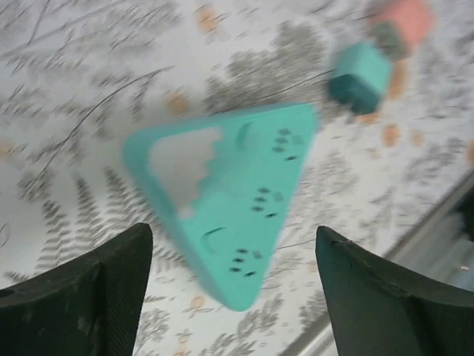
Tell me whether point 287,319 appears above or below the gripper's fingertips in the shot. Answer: below
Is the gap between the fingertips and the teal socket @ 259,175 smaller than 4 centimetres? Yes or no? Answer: no
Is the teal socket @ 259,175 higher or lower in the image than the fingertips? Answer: higher
